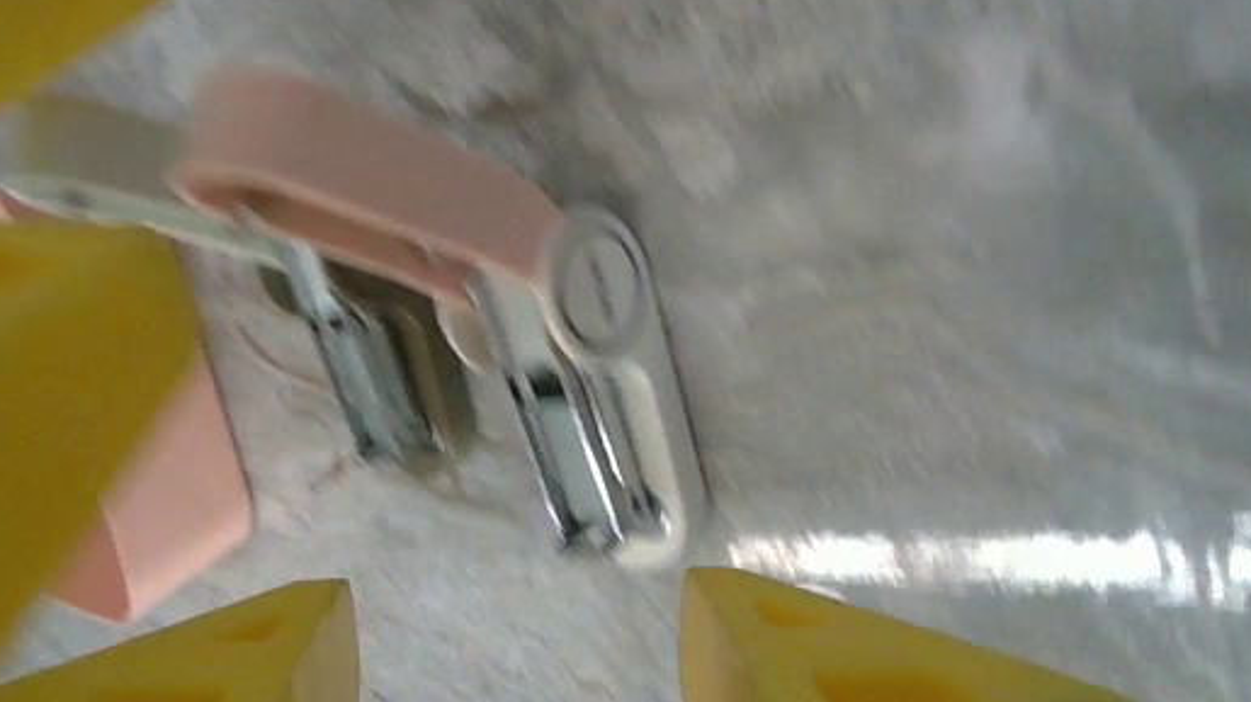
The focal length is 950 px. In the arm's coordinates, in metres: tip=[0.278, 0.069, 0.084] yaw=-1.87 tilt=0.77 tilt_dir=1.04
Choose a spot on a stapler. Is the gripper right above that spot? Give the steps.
Stapler: at (355, 185)
Where the gripper would land: (845, 388)
Gap right in the image ≈ -0.045 m
Gap up in the image ≈ 0.034 m
Image right, in the arm's axes = (cos(yaw), sin(yaw)) = (cos(-1.87), sin(-1.87)) = (-0.295, -0.956)
Image up, in the arm's axes = (-sin(yaw), cos(yaw)) = (0.956, -0.295)
Move = gap right * image right + gap up * image up = -0.045 * (-0.295, -0.956) + 0.034 * (0.956, -0.295) = (0.046, 0.033) m
Goal = tip + move = (0.278, 0.069) + (0.046, 0.033) = (0.324, 0.102) m
Distance to move = sqrt(0.046^2 + 0.033^2) = 0.057 m
Lined up (within 0.02 m)? 0.057 >= 0.02, so no
